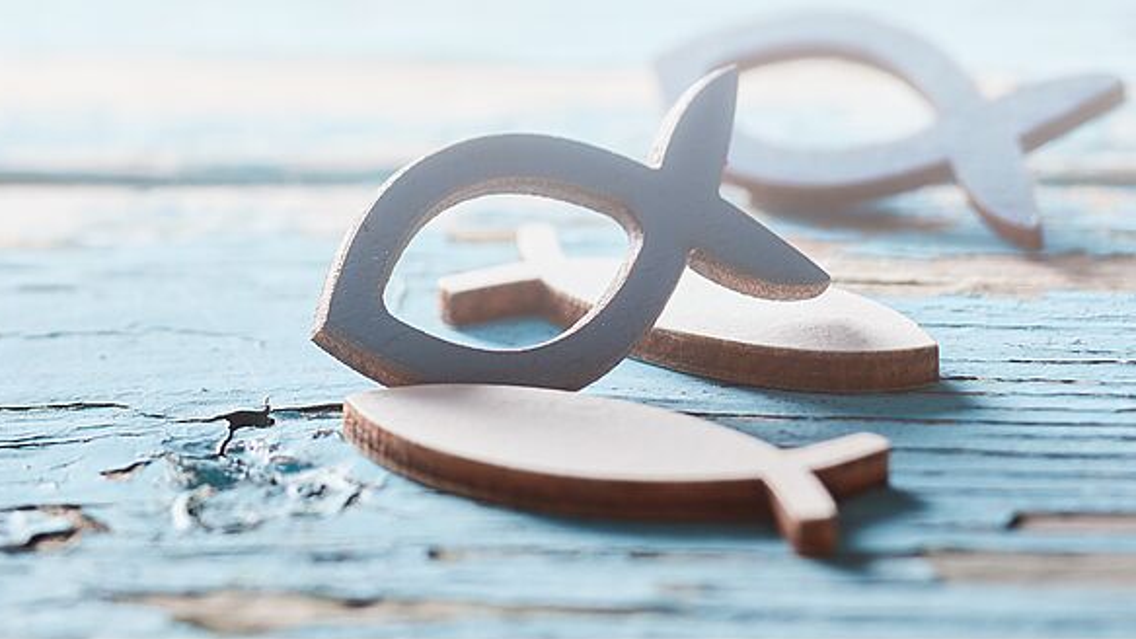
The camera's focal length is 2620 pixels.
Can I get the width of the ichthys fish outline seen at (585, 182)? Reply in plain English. In reality, the ichthys fish outline seen at (585, 182) is 1.9 centimetres wide.
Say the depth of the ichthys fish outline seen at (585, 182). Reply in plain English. The ichthys fish outline seen at (585, 182) has a depth from the camera of 20.0 centimetres.
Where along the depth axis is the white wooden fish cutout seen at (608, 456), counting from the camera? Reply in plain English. In this image, the depth of the white wooden fish cutout seen at (608, 456) is roughly 17.8 centimetres.
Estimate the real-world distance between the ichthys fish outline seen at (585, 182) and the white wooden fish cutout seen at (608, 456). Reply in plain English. The real-world distance between the ichthys fish outline seen at (585, 182) and the white wooden fish cutout seen at (608, 456) is approximately 3.0 centimetres.
